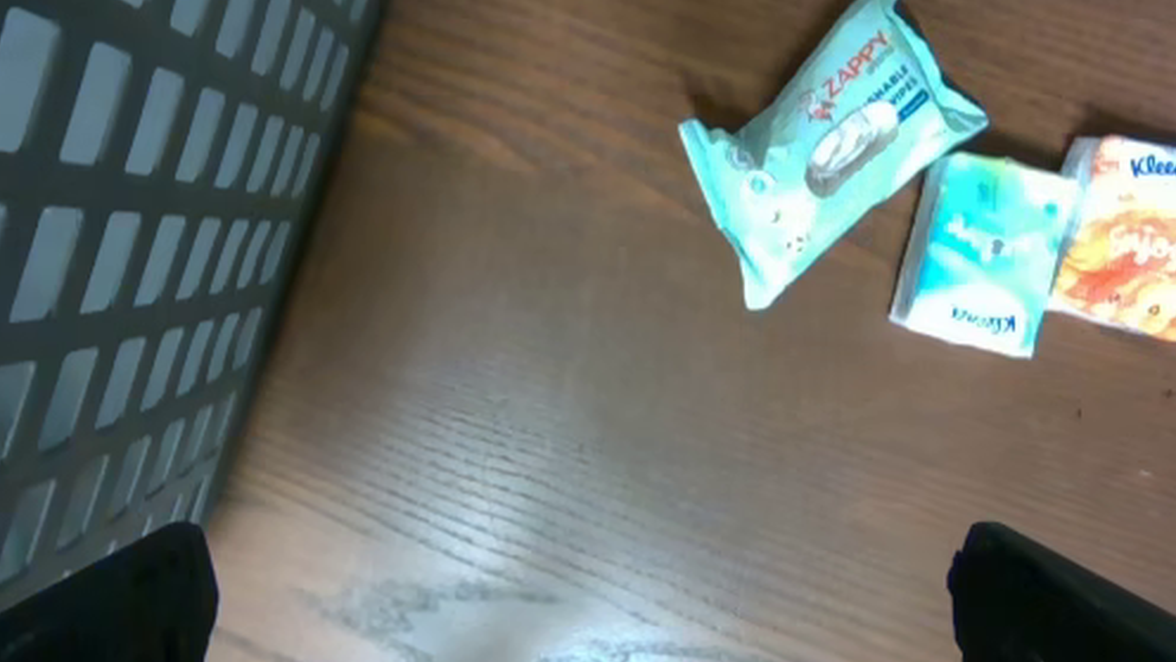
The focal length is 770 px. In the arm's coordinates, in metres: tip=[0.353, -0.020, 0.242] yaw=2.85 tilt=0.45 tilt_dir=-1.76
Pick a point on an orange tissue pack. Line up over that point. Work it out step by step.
Orange tissue pack: pixel (1151, 207)
Spot straight below the gripper: (600, 367)
Error right in the image ≈ 0.214 m
Error up in the image ≈ 0.069 m
Image right, in the arm's axes = (cos(yaw), sin(yaw)) = (cos(2.85), sin(2.85)) = (-0.958, 0.287)
Image up, in the arm's axes = (-sin(yaw), cos(yaw)) = (-0.287, -0.958)
Move = error right · image right + error up · image up = 0.214 · (-0.958, 0.287) + 0.069 · (-0.287, -0.958) = (-0.225, -0.005) m
Target = tip + move = (0.353, -0.020) + (-0.225, -0.005) = (0.128, -0.025) m
Length of the move = √((-0.225)² + (-0.005)²) = 0.225 m
Lined up before moving (within 0.02 m)? 0.225 ≥ 0.02, so no
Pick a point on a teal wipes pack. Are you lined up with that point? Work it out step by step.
Teal wipes pack: pixel (866, 117)
Spot straight below the gripper: (600, 367)
Error right in the image ≈ 0.102 m
Error up in the image ≈ 0.102 m
Image right, in the arm's axes = (cos(yaw), sin(yaw)) = (cos(2.85), sin(2.85)) = (-0.958, 0.287)
Image up, in the arm's axes = (-sin(yaw), cos(yaw)) = (-0.287, -0.958)
Move = error right · image right + error up · image up = 0.102 · (-0.958, 0.287) + 0.102 · (-0.287, -0.958) = (-0.127, -0.068) m
Target = tip + move = (0.353, -0.020) + (-0.127, -0.068) = (0.226, -0.088) m
Length of the move = √((-0.127)² + (-0.068)²) = 0.144 m
Lined up (within 0.02 m)? 0.144 ≥ 0.02, so no
